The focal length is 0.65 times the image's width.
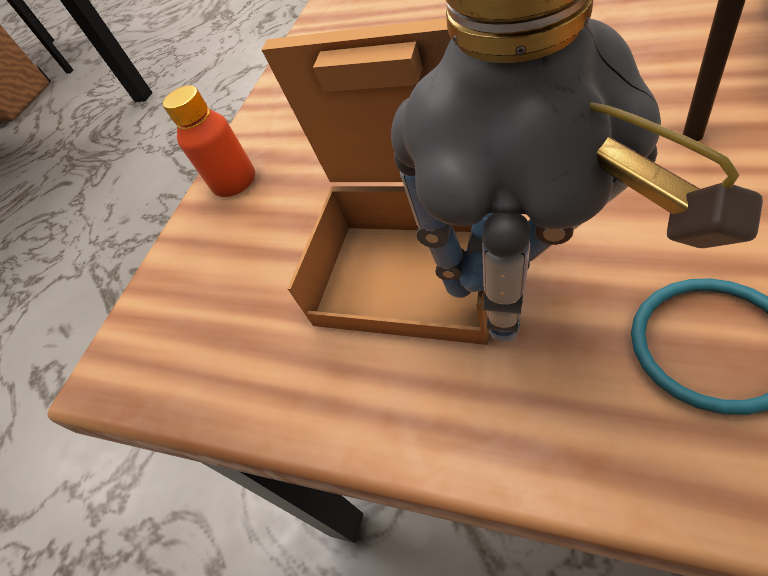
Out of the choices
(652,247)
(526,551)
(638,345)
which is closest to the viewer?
(638,345)

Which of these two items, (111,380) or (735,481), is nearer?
(735,481)

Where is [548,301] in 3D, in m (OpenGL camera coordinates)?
(0.137, -0.011, -0.419)

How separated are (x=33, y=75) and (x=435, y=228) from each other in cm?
332.8

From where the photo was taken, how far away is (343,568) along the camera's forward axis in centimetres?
102.5

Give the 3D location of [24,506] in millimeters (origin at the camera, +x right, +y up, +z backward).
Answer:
(-925, -562, -1296)

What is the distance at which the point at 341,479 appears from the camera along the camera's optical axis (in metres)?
0.38

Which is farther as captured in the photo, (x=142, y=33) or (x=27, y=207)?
(x=142, y=33)

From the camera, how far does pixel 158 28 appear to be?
295.4cm

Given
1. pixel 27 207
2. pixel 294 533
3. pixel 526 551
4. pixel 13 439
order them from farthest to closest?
pixel 27 207, pixel 13 439, pixel 294 533, pixel 526 551

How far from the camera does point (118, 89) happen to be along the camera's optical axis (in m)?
2.61

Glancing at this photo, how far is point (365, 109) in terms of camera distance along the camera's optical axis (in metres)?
0.39

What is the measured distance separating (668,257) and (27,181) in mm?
2666

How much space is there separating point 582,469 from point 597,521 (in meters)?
0.03

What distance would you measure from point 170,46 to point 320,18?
237.2cm

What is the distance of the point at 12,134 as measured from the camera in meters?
2.61

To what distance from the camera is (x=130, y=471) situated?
127.8 cm

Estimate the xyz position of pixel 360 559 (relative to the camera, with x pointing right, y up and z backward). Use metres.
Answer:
(-0.048, -0.553, -1.026)

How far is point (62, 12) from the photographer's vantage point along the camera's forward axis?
3574mm

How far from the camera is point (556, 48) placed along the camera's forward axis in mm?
203

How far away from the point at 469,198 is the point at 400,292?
229 millimetres

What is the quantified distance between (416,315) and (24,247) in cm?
212.1

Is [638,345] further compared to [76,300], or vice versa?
[76,300]
